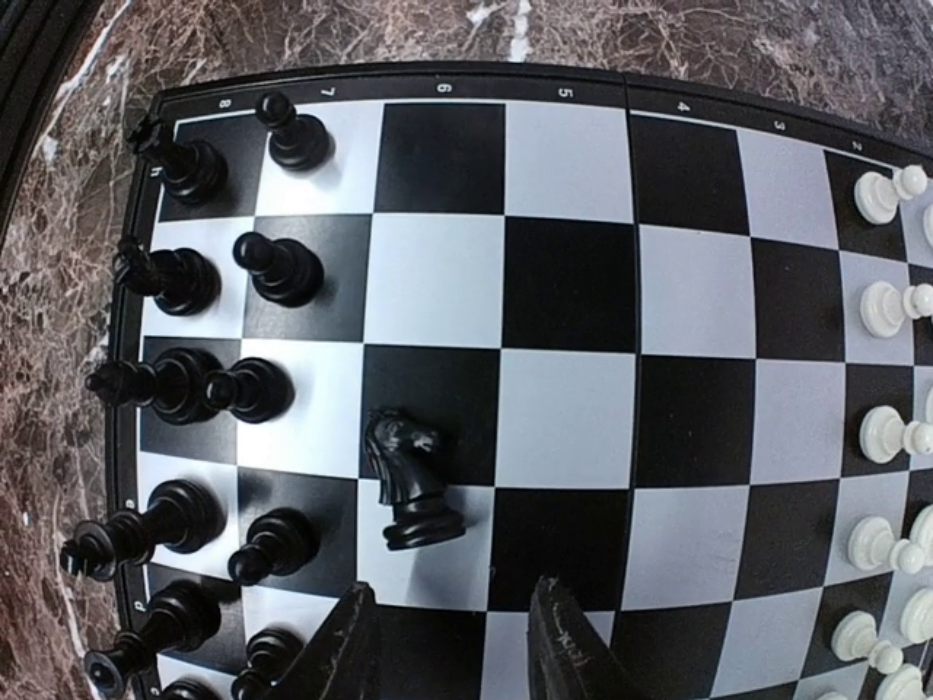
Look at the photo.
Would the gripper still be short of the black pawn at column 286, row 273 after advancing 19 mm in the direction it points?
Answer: yes
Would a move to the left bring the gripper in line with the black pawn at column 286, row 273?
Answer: yes
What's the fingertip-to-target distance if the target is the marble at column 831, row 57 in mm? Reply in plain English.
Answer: 222 mm away.
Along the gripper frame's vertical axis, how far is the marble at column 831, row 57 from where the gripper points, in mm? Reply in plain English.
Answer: It's 133 mm up in the gripper's frame.
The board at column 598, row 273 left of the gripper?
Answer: no
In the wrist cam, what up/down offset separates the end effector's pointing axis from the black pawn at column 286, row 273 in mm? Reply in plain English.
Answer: Around 56 mm up, I think.
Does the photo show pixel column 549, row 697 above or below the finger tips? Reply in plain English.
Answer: In the photo, pixel column 549, row 697 is below the finger tips.
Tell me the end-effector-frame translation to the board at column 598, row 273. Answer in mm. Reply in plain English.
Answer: Shift 33 mm right, 55 mm up and 48 mm forward.
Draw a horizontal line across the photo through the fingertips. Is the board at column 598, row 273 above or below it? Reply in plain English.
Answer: The board at column 598, row 273 appears above the fingertips in the photo.
